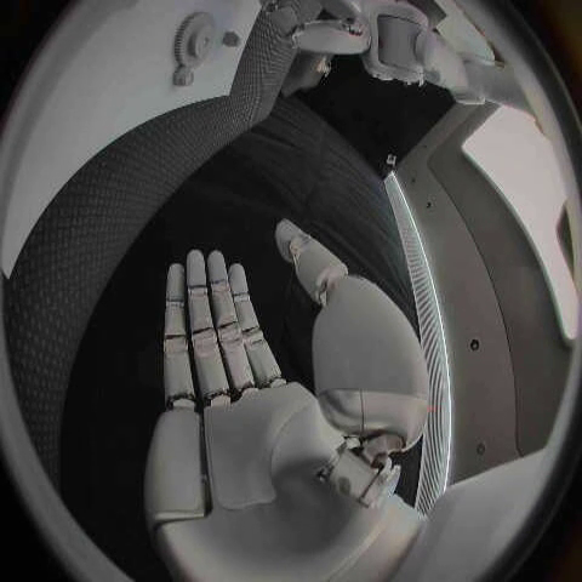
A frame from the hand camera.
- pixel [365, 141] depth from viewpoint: 211.8 centimetres
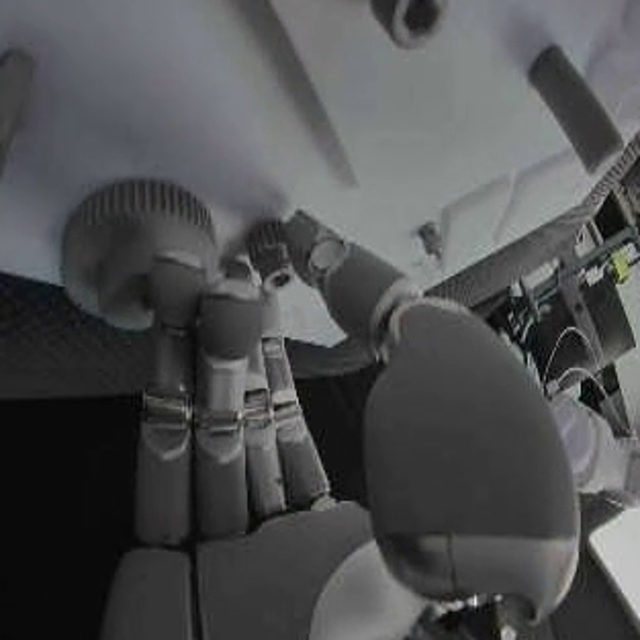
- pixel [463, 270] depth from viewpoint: 32.0 centimetres
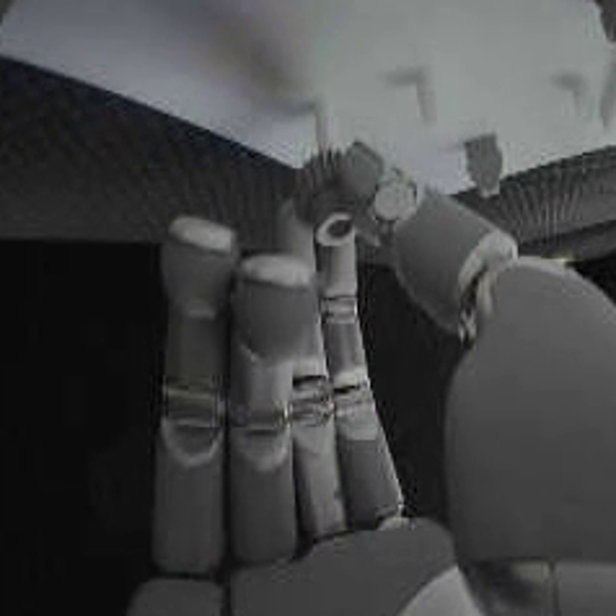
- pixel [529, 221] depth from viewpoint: 38.7 centimetres
